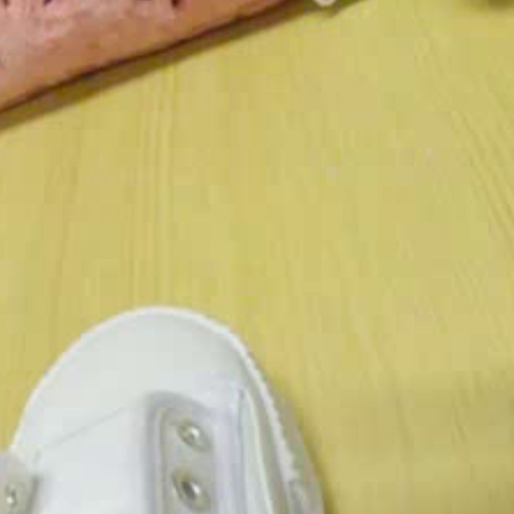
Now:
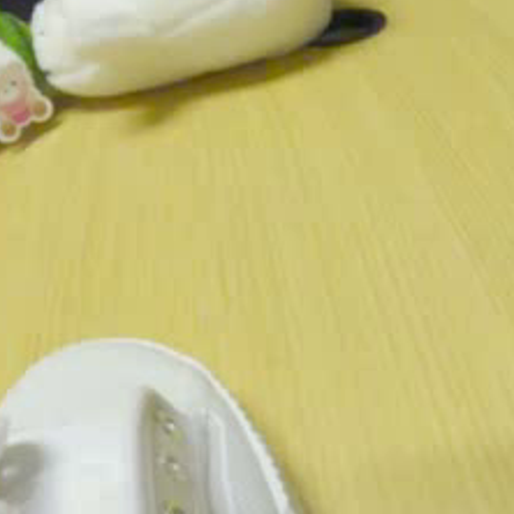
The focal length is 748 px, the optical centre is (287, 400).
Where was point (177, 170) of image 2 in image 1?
out of view
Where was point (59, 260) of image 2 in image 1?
[489, 124]
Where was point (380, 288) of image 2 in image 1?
out of view
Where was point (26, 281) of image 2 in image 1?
[457, 142]
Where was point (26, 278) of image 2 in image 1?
[455, 139]
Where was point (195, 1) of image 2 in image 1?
out of view
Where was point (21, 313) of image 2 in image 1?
[480, 173]
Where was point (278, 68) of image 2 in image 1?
out of view
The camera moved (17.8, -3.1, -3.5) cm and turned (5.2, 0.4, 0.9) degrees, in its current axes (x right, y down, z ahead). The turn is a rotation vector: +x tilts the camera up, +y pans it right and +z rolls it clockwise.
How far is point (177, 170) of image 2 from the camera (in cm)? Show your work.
Same point in image 1: out of view, so can't triangulate
Depth by eye ≈ 34.1 cm
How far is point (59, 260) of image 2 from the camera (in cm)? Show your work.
Same point in image 1: (489, 124)
Lens distortion: too large to triangulate
Depth by eye ≈ 31.6 cm
